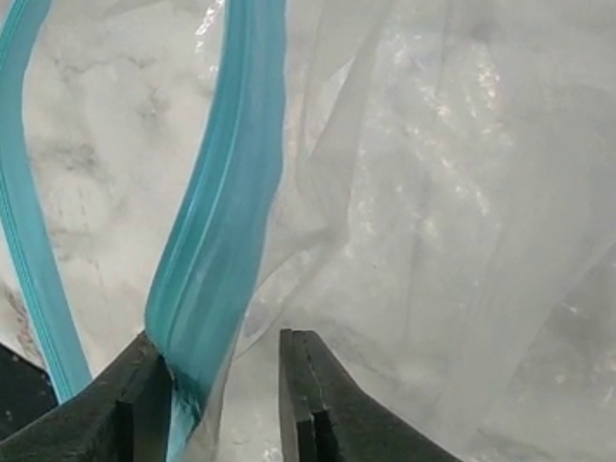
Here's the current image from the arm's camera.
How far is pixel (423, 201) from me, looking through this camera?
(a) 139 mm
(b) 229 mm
b
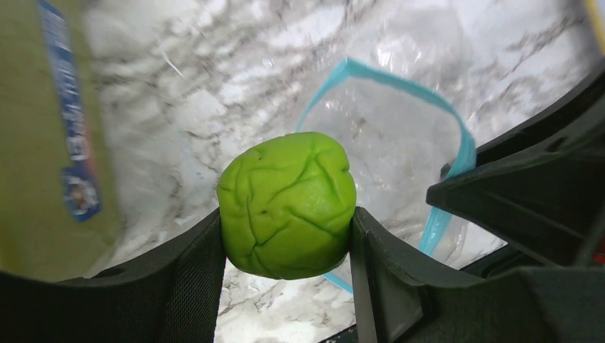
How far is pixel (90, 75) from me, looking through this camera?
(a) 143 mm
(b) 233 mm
b
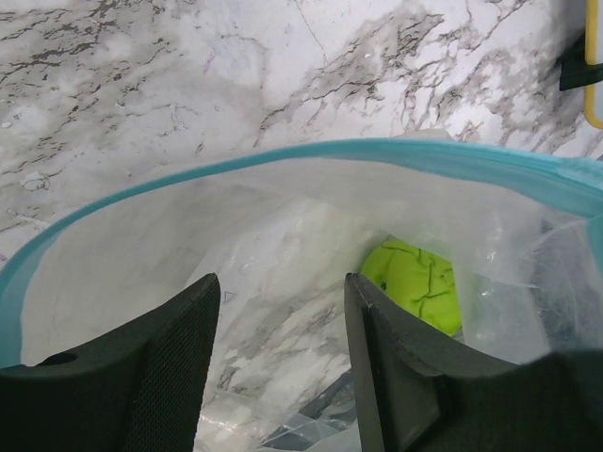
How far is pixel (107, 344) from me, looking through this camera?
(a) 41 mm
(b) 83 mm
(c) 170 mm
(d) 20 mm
b
